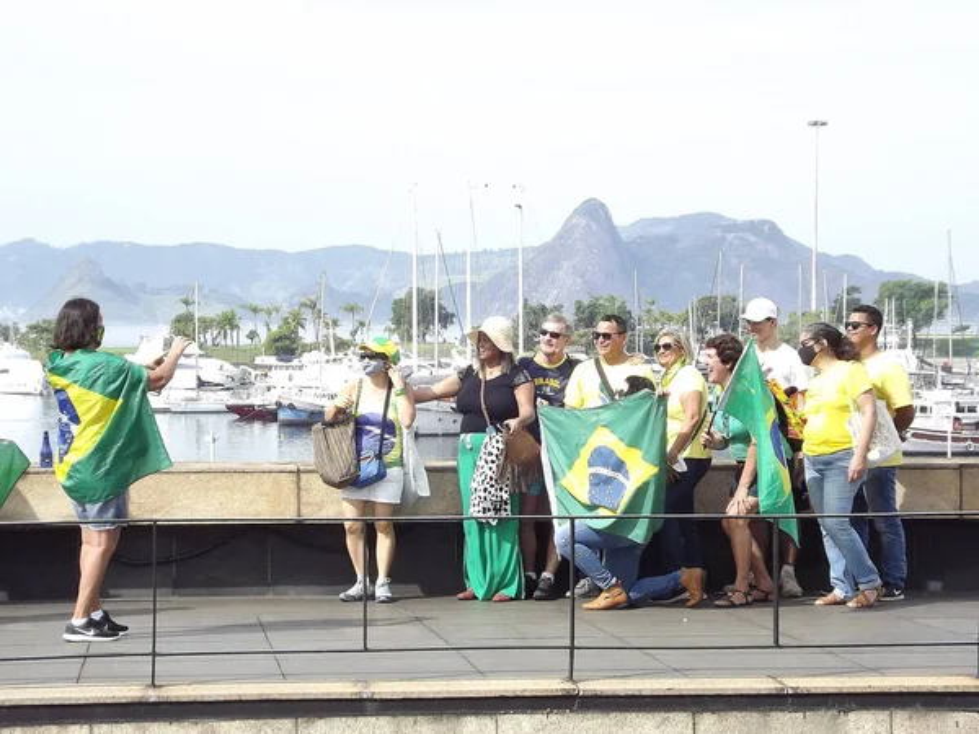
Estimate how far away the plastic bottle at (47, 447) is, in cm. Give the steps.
Edges: (46, 430), (46, 468)
Actual size ≈ 34.0 cm
Size in pixels = 468 − 430 = 38 px
Focal length ≈ 1640 px
Distance from the camera = focal length × actual size / size in pixels = 1640 × 34.0 / 38 = 1467.4 cm
